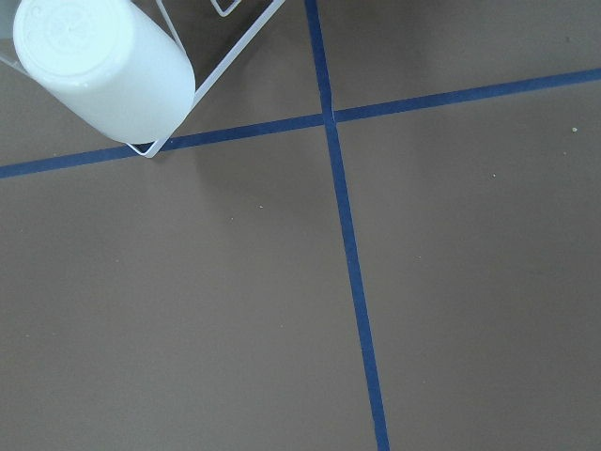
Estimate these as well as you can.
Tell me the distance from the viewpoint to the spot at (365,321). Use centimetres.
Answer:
roughly 36.0 cm
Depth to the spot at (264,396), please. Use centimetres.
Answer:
roughly 36.0 cm
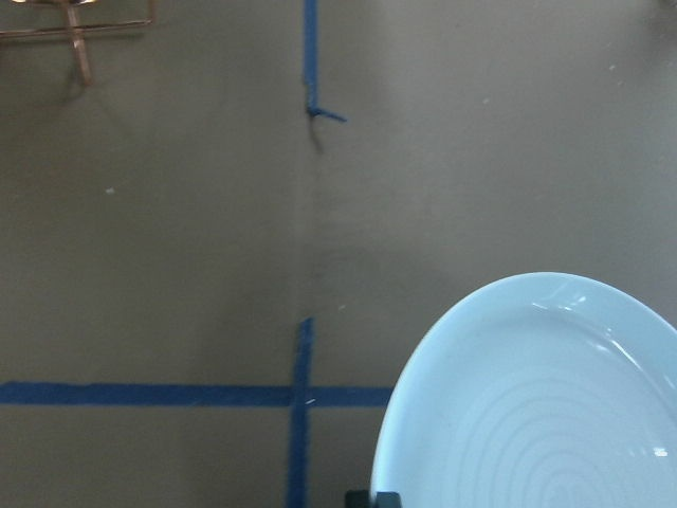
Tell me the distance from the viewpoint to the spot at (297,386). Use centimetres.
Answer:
roughly 24.5 cm
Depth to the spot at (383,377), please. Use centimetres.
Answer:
roughly 25.9 cm
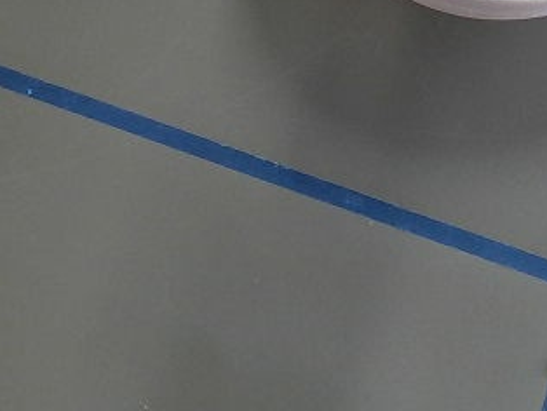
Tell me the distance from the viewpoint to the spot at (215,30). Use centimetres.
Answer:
roughly 40.3 cm
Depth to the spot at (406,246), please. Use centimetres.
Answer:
roughly 38.1 cm
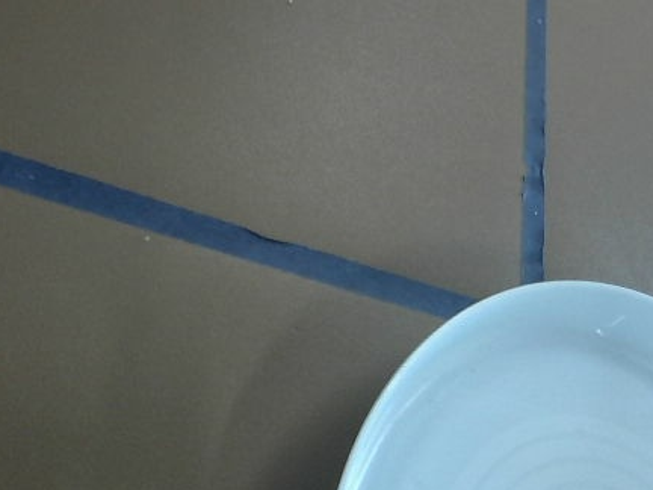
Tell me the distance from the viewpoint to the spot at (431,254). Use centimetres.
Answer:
roughly 23.9 cm
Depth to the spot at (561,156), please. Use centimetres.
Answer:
roughly 27.8 cm
